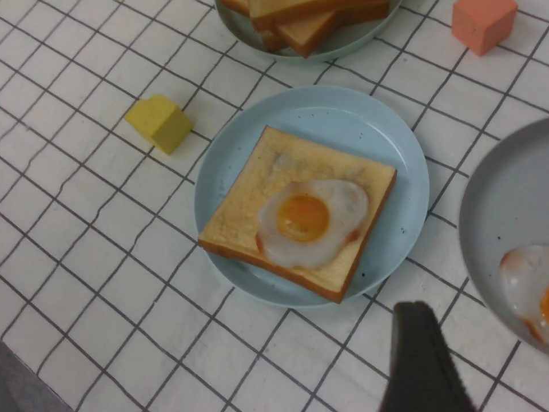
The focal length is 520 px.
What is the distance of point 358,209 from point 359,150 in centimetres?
6.9

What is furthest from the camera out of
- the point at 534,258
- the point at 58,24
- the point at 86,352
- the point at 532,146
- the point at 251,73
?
the point at 58,24

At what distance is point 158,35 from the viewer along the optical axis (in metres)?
0.530

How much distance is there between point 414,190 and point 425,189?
1.3 cm

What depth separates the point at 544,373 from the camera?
33.1cm

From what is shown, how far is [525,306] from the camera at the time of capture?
13.54 inches

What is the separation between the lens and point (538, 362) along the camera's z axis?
335mm

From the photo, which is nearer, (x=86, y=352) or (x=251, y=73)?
(x=86, y=352)

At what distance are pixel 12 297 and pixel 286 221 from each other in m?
0.250

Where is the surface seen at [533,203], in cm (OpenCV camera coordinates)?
(19.0, -0.1, 37.3)

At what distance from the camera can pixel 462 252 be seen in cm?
35.6

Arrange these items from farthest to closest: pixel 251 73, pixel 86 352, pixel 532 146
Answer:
pixel 251 73
pixel 86 352
pixel 532 146

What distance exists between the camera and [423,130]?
420 millimetres

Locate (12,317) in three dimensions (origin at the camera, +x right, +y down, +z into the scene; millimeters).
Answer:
(-218, 93, 445)

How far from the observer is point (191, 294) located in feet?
1.354

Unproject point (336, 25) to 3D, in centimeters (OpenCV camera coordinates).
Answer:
(5.4, -15.7, 45.3)

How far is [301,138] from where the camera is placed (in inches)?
16.58

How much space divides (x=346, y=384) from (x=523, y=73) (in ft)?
0.937

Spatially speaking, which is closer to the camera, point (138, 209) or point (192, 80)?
point (138, 209)

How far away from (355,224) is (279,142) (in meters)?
0.101

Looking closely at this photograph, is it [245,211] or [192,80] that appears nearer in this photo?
[245,211]

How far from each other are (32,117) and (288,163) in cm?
27.7

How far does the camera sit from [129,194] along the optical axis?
1.523 feet
